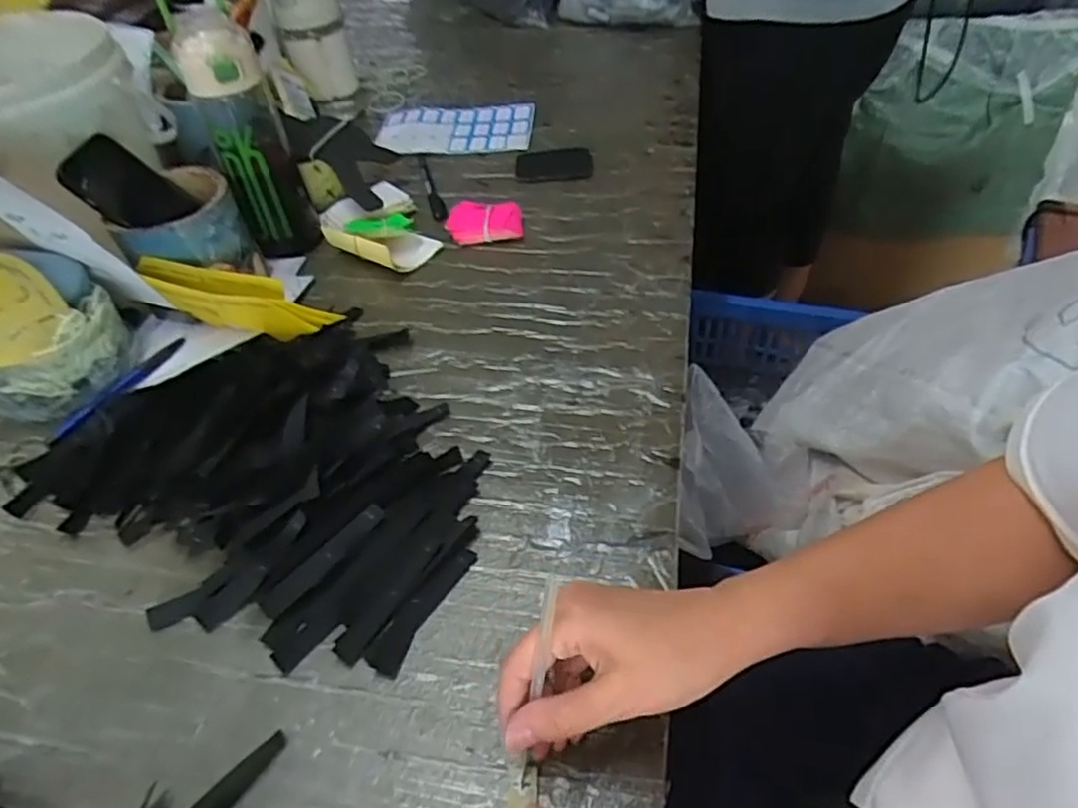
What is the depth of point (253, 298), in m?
0.591
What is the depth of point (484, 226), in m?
0.702
